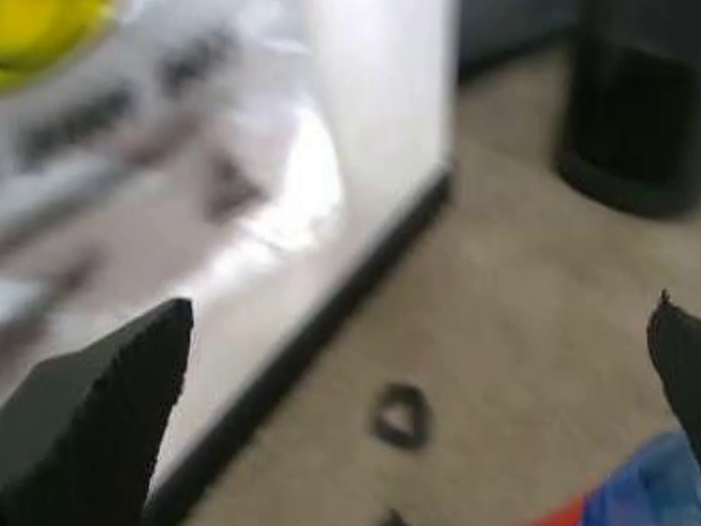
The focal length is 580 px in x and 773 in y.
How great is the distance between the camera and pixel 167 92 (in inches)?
13.71

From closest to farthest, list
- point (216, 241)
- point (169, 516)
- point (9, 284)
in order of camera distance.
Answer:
point (9, 284)
point (216, 241)
point (169, 516)

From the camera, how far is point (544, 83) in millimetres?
1049

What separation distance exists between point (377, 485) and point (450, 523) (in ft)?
0.24

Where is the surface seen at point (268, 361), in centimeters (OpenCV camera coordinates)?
(-8.0, 7.4, 57.7)

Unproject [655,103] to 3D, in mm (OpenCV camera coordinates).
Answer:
(378, -147, 717)

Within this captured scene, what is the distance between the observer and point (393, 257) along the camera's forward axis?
727 mm

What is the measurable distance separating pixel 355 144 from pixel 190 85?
0.877ft

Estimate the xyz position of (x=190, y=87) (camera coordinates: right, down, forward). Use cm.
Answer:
(-9.4, -7.8, 35.7)

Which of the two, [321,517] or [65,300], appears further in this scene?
[321,517]

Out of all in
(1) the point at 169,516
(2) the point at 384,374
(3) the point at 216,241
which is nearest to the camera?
(3) the point at 216,241

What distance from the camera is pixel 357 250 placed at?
2.165 feet

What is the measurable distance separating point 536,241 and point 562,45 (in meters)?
0.49

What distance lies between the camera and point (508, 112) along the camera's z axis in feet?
3.24

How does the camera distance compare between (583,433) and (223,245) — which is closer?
(223,245)

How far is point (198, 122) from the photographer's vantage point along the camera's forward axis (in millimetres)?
366

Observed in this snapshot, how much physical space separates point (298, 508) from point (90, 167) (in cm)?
30.6

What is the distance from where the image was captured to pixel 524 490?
52.6 cm

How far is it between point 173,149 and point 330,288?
0.30m

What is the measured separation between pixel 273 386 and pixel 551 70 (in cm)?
74.9

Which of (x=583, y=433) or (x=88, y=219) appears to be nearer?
(x=88, y=219)

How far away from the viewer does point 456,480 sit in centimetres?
54.0

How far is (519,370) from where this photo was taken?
0.62m
